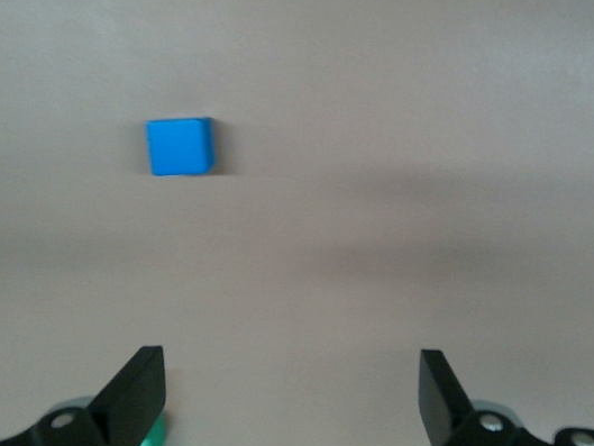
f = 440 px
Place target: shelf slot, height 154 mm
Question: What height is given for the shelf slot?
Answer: 154 mm

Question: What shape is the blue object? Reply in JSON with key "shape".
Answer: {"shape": "cube"}

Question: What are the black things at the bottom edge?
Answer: The gripper's fingers

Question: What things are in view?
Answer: A blue block, part of a green object, and two black gripper fingers over a plain greyish surface.

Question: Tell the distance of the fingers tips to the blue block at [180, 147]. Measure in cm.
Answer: 28.1

